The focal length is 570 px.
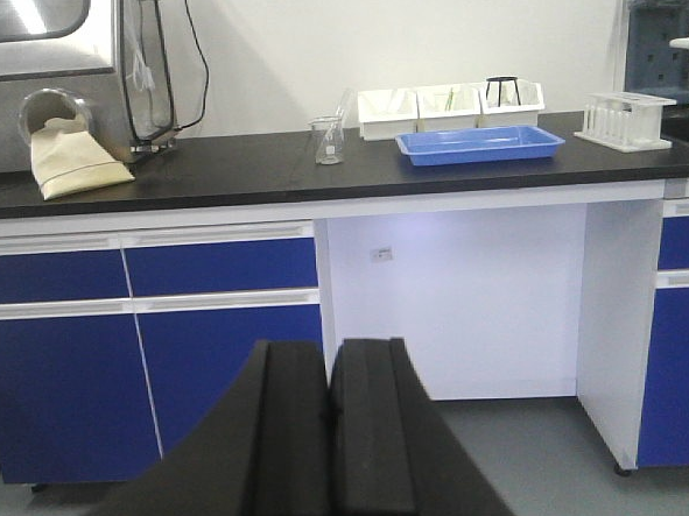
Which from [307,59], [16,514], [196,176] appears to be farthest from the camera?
[307,59]

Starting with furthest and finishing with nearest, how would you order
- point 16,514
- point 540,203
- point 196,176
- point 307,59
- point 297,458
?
point 307,59 > point 16,514 > point 196,176 > point 540,203 > point 297,458

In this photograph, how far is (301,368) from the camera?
0.102 m

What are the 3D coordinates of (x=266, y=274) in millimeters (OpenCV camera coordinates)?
(-160, 35, 1164)

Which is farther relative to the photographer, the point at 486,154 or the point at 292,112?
the point at 292,112

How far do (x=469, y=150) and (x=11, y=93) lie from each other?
0.978 m

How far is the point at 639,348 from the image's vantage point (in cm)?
124.6

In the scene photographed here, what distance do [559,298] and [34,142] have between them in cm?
132.4

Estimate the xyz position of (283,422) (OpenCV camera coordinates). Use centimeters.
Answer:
(-0.9, 2.5, 8.9)

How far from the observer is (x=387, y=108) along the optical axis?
168.8 cm

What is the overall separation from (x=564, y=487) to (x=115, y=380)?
1039 mm

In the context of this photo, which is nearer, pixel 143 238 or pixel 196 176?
pixel 143 238

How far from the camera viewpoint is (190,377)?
1.243 meters

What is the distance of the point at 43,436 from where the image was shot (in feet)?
4.282

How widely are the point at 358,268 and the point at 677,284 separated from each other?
28.42 inches

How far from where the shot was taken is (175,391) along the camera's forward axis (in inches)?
49.38

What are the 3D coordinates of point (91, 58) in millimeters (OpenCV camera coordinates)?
(-525, -413, 1174)

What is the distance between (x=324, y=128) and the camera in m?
1.250

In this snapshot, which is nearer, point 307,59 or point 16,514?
point 16,514

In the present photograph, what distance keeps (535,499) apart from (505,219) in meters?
0.653

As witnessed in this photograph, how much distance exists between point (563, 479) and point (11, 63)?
5.010ft

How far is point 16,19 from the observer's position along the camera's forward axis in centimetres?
116.5

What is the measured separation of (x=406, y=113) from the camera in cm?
151.0
